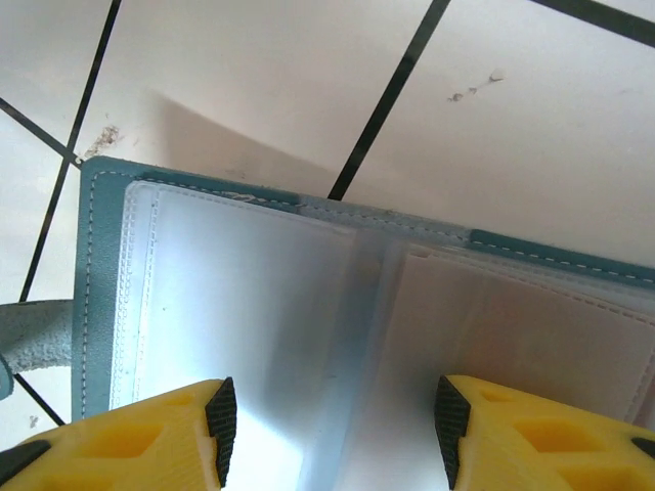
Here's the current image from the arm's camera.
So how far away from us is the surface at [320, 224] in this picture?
9.4 cm
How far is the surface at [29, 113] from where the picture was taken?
15.4 cm
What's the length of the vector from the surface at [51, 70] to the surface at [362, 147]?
12.5 cm
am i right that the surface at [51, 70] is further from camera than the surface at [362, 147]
Yes
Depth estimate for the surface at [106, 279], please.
10.9 cm
